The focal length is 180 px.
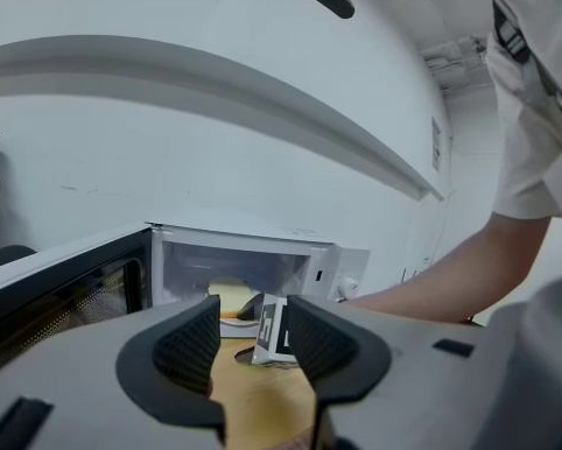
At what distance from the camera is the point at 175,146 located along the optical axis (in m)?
0.533

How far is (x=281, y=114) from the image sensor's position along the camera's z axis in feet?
2.392

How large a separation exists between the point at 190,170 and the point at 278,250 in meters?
0.486

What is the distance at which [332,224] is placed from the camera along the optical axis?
1038 millimetres

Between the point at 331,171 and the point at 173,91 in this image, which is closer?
the point at 173,91

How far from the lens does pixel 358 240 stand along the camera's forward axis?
1222 millimetres

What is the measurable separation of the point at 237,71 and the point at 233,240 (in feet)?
1.991

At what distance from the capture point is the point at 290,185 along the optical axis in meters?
0.831

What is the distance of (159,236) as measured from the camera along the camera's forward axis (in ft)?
0.839

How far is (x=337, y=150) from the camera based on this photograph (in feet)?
3.139

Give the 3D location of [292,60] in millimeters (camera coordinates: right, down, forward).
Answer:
(66, -649, 531)

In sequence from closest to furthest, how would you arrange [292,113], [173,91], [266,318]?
[266,318] → [173,91] → [292,113]

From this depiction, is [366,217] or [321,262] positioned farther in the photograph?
[366,217]

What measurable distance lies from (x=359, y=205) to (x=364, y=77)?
0.793m

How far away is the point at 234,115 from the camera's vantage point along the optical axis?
62.2 cm

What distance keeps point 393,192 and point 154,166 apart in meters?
1.681

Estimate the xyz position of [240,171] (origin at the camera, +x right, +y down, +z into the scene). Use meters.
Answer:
(-0.164, -0.219, 0.688)

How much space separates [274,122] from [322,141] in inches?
11.87

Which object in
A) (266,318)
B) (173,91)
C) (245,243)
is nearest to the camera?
(266,318)

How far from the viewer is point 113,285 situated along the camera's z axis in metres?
0.168

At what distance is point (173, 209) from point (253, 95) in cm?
58.9

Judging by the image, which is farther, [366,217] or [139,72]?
[366,217]

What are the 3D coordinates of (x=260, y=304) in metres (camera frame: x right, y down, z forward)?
(-0.034, 0.145, 0.304)
